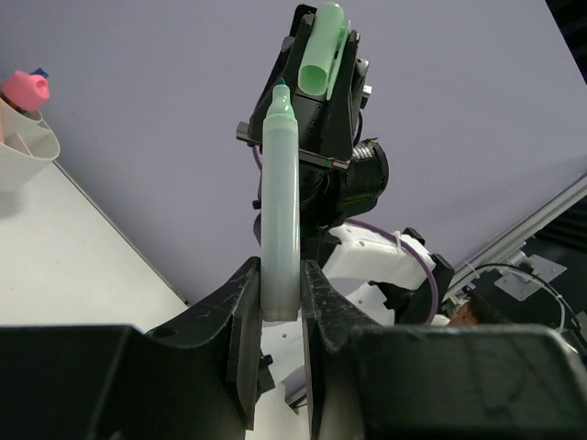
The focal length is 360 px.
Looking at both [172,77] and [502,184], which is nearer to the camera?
[172,77]

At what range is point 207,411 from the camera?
5.3cm

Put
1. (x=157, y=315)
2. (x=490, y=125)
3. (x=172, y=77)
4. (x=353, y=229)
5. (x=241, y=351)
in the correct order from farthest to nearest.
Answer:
(x=490, y=125), (x=172, y=77), (x=157, y=315), (x=353, y=229), (x=241, y=351)

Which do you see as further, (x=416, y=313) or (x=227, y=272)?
(x=227, y=272)

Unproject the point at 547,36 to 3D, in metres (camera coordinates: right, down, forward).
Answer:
(0.512, -0.386, 0.725)

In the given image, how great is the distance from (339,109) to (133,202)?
651 mm

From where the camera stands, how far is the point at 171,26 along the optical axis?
27.02 inches

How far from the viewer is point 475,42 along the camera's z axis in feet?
2.36

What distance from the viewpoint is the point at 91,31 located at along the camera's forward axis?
0.68 metres

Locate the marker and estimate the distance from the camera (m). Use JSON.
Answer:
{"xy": [278, 202], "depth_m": 0.130}

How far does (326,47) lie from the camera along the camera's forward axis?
16.8 centimetres

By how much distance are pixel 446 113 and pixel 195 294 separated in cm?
66.4

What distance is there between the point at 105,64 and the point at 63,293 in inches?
18.35

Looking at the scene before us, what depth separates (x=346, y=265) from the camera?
0.41 m

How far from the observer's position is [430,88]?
2.407 feet

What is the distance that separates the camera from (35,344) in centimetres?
3.3

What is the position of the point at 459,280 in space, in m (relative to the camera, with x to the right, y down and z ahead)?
(0.373, 0.128, 0.818)

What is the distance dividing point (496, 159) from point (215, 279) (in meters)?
0.66
